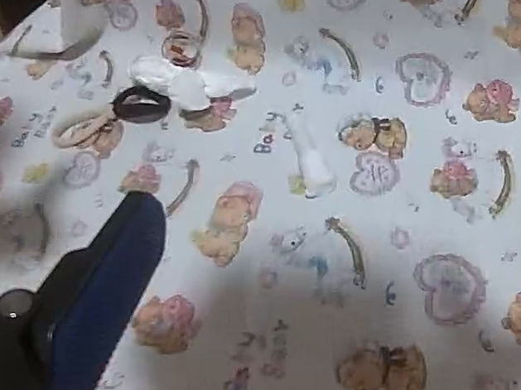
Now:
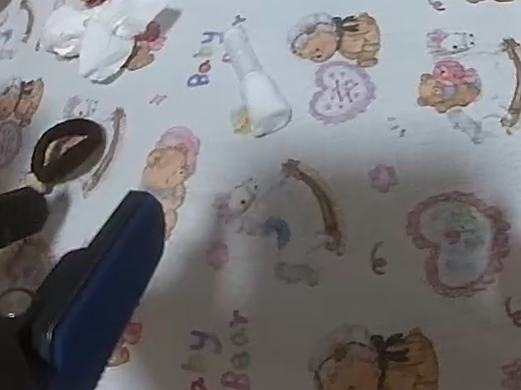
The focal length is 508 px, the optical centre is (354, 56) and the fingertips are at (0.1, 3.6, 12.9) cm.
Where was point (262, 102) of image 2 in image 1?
[315, 174]
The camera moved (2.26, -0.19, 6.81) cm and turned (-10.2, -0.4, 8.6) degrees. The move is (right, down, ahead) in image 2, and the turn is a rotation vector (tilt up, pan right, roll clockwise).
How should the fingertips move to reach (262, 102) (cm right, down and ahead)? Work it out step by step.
In image 1: (315, 174)
Lens distortion: small
With the camera's turn undone = (315, 174) rotated by (10.2, 0.4, -8.6) degrees = (330, 86)
Disparity in x = 330 − 262 = 68 px
Pixels from centre = 330 − 354 = -24 px
Depth = (focal length × move right − pixels from centre × move ahead) / disparity = (508 × 2.26 − (-24) × 6.81) / 68 = (1148.08 − (-163.44)) / 68 = 1311.52 / 68 = 19.3 cm
Right of the camera = (x − centre x) × depth / focal length = (262 − 354) × 19.3 / 508 = -3.5 cm
Down from the camera = (y − centre y) × depth / focal length = (102 − 56) × 19.3 / 508 = 1.7 cm
From the fingertips = (right, down, depth) − fingertips = (-3.5, 1.7, 19.3) − (0.1, 3.6, 12.9) = (-3.6, -1.9, 6.4) cm
Between the fingers? no
